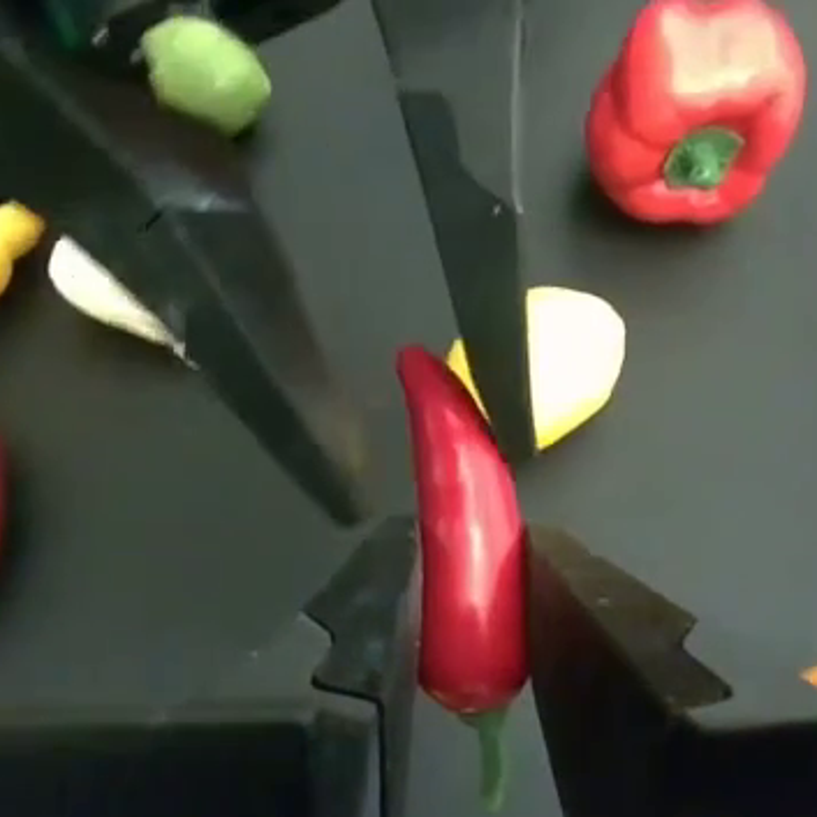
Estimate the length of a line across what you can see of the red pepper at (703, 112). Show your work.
Actual size ~ 7.4 cm
Edge pixels: (591, 112), (801, 112)
Size in the image = 801 - 591 = 210 px
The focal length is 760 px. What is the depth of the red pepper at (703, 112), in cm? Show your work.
Depth = focal length * actual size / size in the image = 760 * 7.4 / 210 = 26.8 cm
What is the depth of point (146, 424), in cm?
27.9
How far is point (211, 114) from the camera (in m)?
0.315
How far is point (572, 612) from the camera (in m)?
0.081
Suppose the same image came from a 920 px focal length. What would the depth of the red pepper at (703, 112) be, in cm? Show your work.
Depth = focal length * actual size / size in the image = 920 * 7.4 / 210 = 32.4 cm
